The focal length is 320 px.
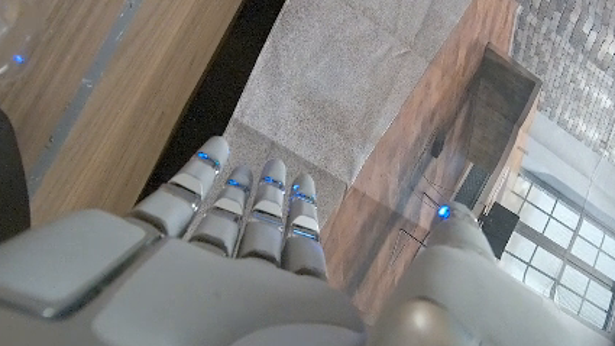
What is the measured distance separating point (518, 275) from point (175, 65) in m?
0.604

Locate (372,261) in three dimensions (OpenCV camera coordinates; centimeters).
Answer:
(10.2, 12.7, 48.8)

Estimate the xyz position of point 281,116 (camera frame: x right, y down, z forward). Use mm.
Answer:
(-36, -75, 467)

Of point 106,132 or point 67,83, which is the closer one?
point 67,83

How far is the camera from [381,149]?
1.617ft

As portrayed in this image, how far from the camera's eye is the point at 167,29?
0.313 meters

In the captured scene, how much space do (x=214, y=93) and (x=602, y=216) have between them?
70.4cm

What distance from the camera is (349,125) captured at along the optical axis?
48.5 centimetres

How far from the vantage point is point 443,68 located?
20.15 inches

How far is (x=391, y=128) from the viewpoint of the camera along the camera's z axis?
1.627ft

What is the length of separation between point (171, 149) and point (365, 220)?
305 mm

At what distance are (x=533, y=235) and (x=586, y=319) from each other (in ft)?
0.607

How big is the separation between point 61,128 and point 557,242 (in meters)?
0.702

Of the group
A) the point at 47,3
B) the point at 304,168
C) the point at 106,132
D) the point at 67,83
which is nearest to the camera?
the point at 47,3

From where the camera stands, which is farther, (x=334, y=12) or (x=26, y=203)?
(x=334, y=12)

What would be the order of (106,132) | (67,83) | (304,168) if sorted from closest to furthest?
1. (67,83)
2. (106,132)
3. (304,168)

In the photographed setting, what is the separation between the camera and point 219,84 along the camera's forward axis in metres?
0.488

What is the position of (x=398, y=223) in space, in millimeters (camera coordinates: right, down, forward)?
(145, 74, 496)

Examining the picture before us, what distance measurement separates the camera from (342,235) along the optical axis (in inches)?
18.92

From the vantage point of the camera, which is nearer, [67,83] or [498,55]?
[67,83]

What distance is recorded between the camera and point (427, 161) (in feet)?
1.659

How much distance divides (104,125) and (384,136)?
361mm

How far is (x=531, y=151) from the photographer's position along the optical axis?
1.762 feet
